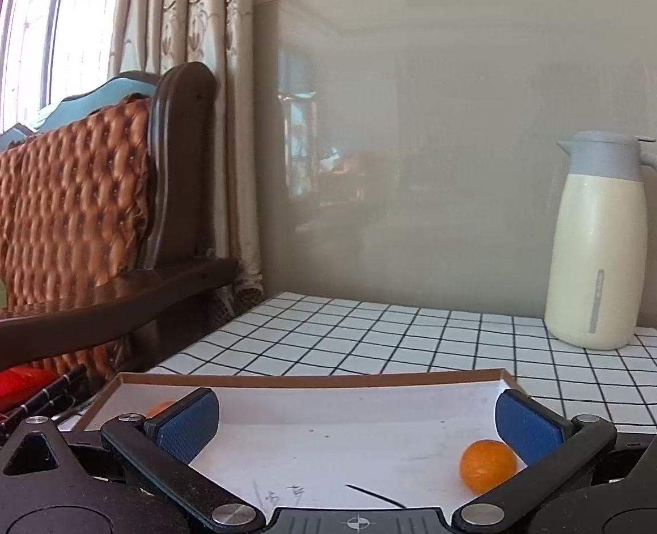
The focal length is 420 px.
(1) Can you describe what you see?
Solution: My gripper is over a shallow white box with an orange fruit in it, on a table with a checked surface, with a jug to the right and a wooden seat with tufted brown cushioning to the left.
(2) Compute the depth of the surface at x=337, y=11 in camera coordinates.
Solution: 62.5 centimetres
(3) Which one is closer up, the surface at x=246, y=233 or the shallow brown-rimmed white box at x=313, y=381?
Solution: the shallow brown-rimmed white box at x=313, y=381
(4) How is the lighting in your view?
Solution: Daylight from the window at the upper left lights the room, and the window itself looks very bright.
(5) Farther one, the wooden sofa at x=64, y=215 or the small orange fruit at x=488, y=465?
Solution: the wooden sofa
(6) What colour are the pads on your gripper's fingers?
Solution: Dark blue
